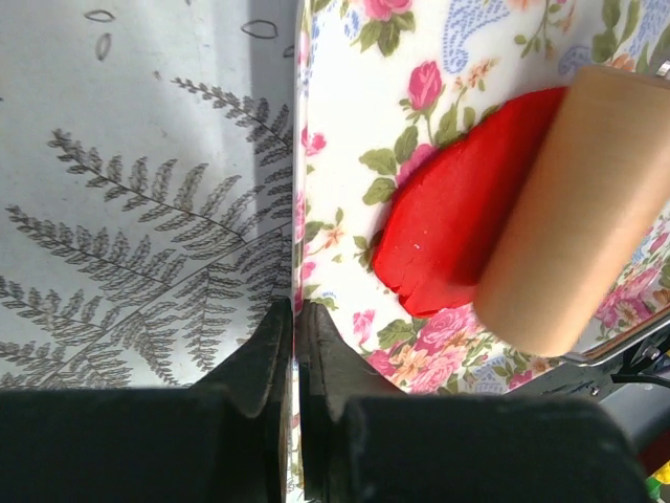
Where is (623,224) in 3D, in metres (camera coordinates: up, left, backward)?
(0.008, -0.088, -0.143)

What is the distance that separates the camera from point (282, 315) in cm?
12.2

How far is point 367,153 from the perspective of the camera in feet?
0.439

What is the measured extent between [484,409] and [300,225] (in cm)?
10.1

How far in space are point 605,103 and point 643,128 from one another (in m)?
0.012

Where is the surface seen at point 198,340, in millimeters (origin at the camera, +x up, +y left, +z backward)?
(-28, 44, -142)

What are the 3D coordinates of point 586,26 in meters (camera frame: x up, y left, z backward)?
(0.073, -0.082, -0.152)

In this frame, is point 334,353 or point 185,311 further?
point 185,311

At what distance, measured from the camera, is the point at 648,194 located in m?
0.138

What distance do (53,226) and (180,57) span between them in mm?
49

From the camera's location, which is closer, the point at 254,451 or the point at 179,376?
the point at 254,451

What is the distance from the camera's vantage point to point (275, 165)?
0.123m

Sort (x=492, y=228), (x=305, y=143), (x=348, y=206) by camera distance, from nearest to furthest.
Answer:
1. (x=305, y=143)
2. (x=348, y=206)
3. (x=492, y=228)

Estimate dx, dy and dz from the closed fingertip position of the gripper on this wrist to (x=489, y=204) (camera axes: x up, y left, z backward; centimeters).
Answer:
(3.7, -6.8, -2.1)

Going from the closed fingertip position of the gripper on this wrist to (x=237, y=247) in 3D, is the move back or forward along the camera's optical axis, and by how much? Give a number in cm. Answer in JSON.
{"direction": "back", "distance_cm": 1.8}

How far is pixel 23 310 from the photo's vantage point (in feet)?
0.351

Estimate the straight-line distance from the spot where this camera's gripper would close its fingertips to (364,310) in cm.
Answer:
3.2

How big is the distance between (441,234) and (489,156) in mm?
31

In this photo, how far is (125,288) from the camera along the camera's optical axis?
0.119m

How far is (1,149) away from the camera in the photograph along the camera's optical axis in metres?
0.087

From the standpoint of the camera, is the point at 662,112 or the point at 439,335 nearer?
the point at 662,112

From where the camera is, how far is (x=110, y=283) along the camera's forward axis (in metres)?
0.115

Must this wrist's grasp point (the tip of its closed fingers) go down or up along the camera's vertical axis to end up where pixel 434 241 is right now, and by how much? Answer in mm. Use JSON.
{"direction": "up", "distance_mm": 24}

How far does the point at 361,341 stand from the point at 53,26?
5.58 inches

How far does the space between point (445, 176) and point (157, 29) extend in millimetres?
96

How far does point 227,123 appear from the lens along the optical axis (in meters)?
0.109

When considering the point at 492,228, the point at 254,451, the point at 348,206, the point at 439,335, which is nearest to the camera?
the point at 254,451
